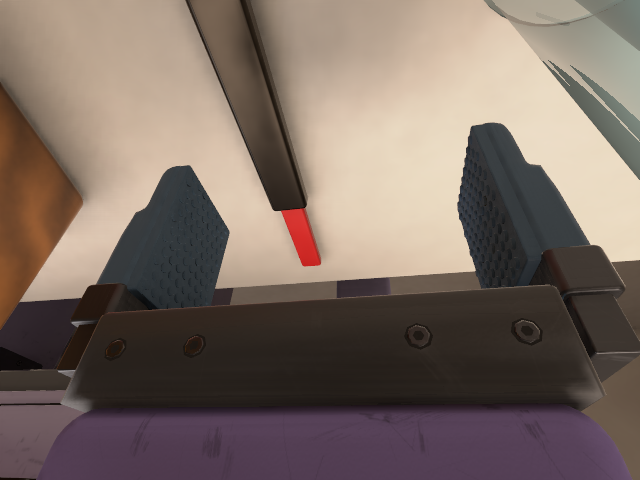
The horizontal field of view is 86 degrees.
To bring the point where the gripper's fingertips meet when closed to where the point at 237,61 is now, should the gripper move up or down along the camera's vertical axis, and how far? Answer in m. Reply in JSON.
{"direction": "up", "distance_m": 0.059}

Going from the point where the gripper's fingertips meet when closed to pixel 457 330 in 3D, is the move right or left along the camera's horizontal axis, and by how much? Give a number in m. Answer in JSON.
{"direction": "right", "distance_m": 0.020}

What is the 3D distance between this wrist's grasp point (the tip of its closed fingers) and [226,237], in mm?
51

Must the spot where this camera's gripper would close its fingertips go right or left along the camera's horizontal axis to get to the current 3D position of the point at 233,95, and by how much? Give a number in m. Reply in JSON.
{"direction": "left", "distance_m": 0.045}

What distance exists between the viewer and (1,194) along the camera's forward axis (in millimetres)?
177

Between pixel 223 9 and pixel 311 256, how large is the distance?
17.3cm

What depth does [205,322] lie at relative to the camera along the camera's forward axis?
0.071 metres

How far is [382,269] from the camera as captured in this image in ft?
0.968

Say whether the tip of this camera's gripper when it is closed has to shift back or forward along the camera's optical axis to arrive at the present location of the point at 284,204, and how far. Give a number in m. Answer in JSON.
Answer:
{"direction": "forward", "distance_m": 0.091}

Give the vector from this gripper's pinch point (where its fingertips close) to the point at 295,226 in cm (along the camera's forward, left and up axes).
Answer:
(11.4, 2.1, -1.0)

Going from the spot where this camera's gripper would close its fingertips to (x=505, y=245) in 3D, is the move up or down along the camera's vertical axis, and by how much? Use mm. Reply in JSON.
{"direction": "down", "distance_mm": 21}

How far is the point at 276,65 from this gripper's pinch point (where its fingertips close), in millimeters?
77

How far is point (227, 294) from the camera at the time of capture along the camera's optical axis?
1129mm

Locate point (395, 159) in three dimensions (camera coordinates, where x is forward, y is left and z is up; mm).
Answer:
(205, -45, 48)

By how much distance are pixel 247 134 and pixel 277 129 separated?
0.017 metres

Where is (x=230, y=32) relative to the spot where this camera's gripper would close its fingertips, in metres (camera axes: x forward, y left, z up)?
(0.014, 0.041, 0.067)

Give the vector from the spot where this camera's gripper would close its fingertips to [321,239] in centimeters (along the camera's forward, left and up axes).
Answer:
(13.7, 0.3, -1.9)

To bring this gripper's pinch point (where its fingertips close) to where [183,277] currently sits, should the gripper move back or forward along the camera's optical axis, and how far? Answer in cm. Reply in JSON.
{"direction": "back", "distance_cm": 1.7}

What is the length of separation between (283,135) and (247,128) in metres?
0.019

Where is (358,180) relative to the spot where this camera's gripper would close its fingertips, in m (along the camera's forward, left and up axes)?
(0.089, -0.021, 0.018)
